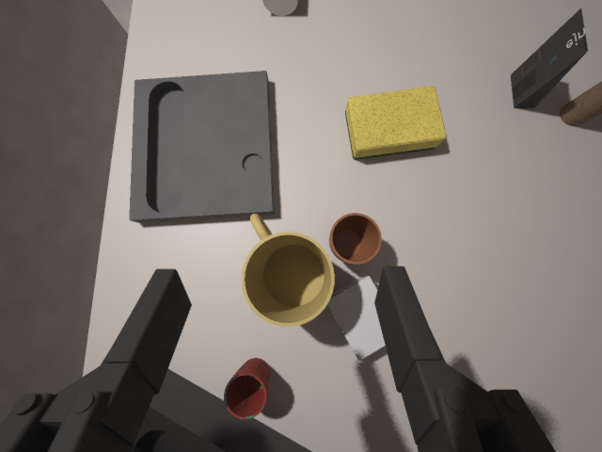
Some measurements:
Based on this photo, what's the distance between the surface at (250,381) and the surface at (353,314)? 5.9 inches
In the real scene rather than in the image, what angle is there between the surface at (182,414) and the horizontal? 90 degrees
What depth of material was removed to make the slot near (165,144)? 0.7 inches
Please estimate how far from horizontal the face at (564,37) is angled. 90 degrees
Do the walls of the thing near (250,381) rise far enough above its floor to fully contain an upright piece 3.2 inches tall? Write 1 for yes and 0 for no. 0
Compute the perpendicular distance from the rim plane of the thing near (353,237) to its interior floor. 2.4 inches
